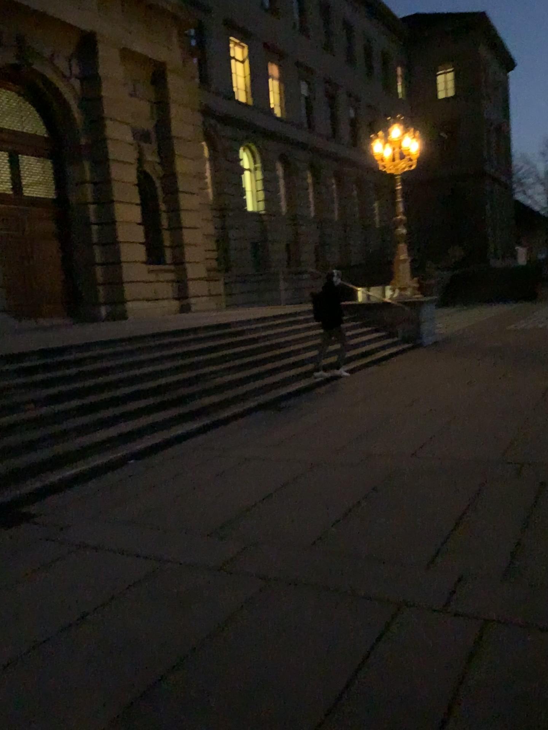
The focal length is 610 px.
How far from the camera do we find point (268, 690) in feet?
7.91

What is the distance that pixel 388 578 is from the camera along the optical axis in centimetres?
323

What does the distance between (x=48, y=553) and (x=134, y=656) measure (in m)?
1.52

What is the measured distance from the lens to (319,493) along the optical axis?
4676 millimetres

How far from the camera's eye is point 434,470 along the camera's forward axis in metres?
4.95

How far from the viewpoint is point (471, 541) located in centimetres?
360

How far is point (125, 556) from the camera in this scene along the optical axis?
3.83 meters

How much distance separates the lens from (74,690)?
99.3 inches

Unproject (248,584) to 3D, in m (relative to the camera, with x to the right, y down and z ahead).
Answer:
(-0.13, 1.24, 3.31)

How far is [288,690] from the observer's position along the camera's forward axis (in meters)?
2.40

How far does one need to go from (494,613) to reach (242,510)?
2.05 m

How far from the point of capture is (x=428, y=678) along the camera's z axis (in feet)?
7.88

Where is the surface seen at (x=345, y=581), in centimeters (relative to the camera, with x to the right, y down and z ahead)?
(39, 120, 324)

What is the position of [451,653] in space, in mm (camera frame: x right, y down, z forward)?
(746, 1240, 2547)
